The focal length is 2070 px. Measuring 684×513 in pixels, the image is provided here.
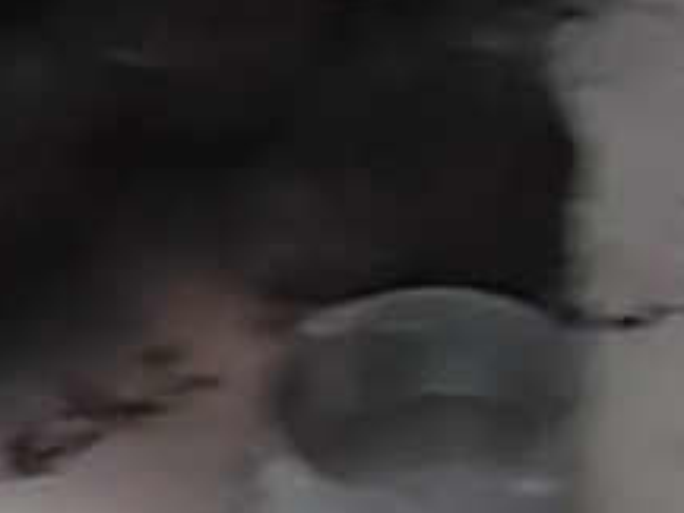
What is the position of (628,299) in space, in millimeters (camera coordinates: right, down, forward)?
(198, 29, 1418)

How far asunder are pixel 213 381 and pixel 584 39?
1.661 feet

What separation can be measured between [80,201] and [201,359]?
137 mm

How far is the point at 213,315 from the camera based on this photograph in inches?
57.34

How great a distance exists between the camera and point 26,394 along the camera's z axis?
145.5cm

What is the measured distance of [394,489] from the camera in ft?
3.936

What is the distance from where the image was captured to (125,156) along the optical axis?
1.434 metres

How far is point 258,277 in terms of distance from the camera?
145.2 centimetres

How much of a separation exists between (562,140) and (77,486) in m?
0.421

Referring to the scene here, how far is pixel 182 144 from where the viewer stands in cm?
142.9

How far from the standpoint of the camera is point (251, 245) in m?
1.443

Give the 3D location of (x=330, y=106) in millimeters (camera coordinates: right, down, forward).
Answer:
(-7, -101, 1403)

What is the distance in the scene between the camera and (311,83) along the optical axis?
140.6 centimetres

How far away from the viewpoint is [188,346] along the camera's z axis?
146.1 cm

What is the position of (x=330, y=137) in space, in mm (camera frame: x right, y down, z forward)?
(-7, -81, 1415)

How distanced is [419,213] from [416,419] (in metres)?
0.236
